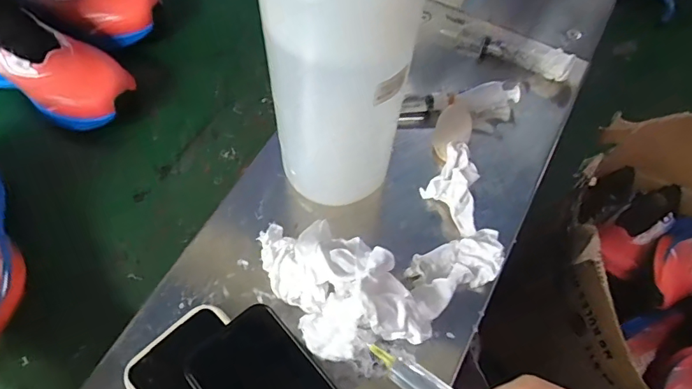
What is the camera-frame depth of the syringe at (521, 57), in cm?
48.7
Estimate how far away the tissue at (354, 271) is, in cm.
36.9
